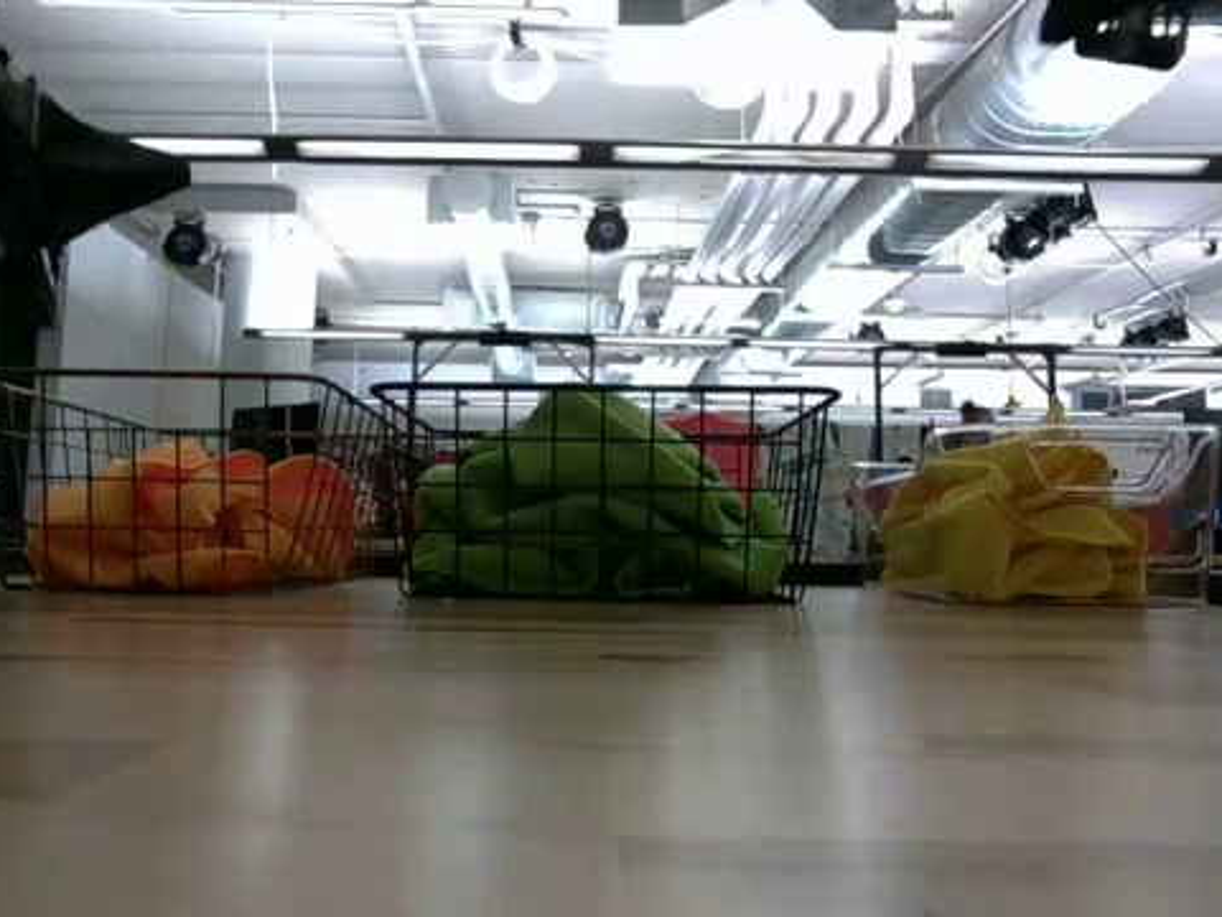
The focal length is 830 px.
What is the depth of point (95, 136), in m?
0.420
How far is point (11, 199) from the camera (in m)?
0.417
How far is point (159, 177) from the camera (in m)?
0.430
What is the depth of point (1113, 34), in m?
0.474
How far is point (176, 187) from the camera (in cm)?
44.0
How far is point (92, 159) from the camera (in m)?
0.409
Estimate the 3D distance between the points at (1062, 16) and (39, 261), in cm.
54.2
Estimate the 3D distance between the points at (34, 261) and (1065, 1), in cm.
54.7
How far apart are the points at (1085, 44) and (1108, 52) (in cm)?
1.6
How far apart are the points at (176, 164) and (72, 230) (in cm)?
6.2
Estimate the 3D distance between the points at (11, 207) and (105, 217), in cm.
4.1
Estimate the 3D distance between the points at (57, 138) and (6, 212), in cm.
4.4
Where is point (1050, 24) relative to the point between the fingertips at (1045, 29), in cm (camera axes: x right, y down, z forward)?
-0.1, 0.0, -0.5
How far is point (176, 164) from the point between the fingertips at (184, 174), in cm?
0.6
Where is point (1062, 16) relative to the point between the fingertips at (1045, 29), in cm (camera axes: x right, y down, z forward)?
0.4, -0.2, -0.8
